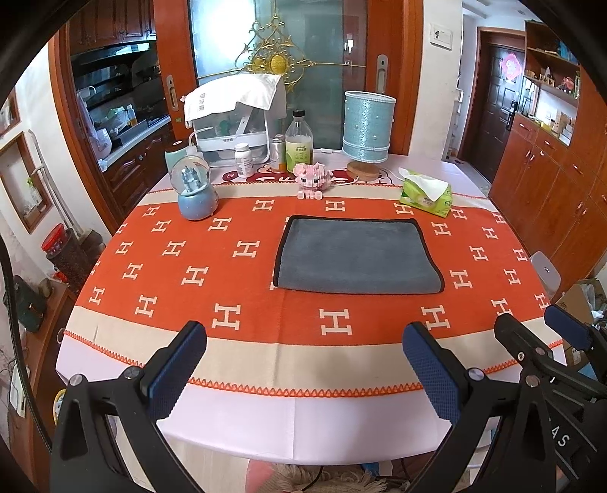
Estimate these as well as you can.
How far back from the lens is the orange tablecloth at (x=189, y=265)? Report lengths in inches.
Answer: Approximately 16.8 in.
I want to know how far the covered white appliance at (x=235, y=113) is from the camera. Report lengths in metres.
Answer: About 0.588 m from the camera.
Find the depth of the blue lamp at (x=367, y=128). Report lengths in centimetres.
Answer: Roughly 50.5 cm.
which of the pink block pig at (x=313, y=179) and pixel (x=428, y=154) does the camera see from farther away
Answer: It's pixel (x=428, y=154).
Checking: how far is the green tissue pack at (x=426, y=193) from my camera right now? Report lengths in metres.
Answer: Looks like 0.469 m.
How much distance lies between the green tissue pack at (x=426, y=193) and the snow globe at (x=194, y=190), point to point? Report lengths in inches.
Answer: The distance is about 21.1 in.
